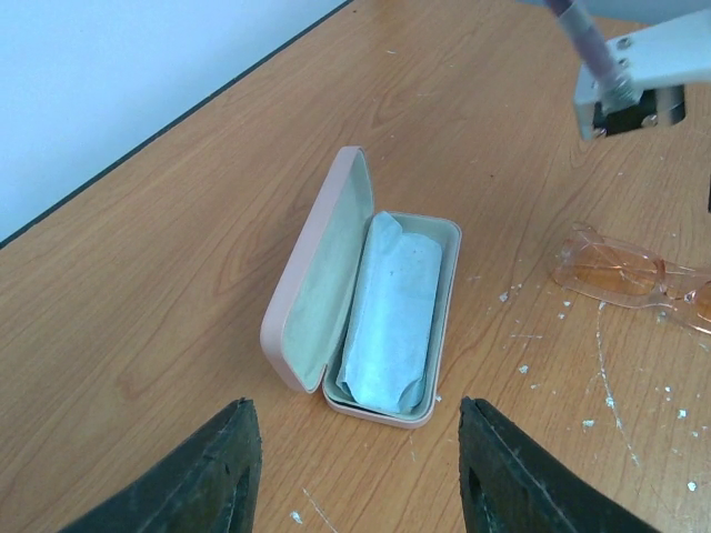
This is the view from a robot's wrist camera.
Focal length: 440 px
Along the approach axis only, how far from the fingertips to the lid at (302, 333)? About 128 mm along the axis.
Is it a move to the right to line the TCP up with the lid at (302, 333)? no
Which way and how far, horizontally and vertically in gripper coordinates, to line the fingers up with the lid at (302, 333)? Shift 30 mm to the left and 60 mm down.
